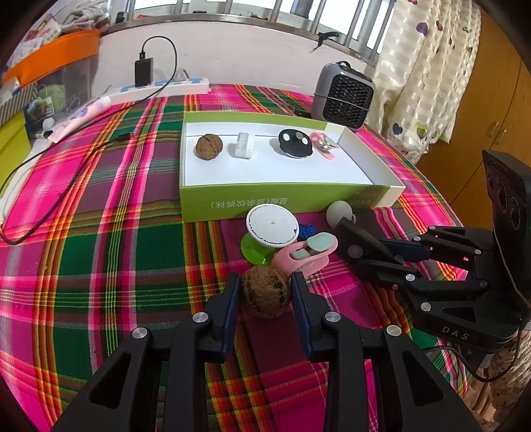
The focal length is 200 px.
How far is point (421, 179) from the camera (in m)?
0.34
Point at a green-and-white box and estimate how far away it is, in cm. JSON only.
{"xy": [225, 186], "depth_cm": 13.0}
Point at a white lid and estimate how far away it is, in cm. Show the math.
Location: (271, 224)
Edge pixels: (246, 222), (298, 228)
Size in pixels = √((298 - 246)² + (228 - 222)²) = 52 px
Real size ≈ 3.3 cm
Distance from the camera = focal length × real size / size in pixels = 200 × 3.3 / 52 = 12.7 cm
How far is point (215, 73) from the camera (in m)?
0.46
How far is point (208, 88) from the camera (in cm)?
35.7
